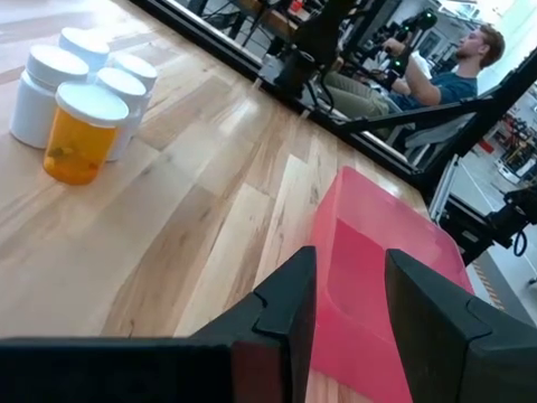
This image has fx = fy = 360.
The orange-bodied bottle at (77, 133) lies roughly 0.24 m from the fingertips.
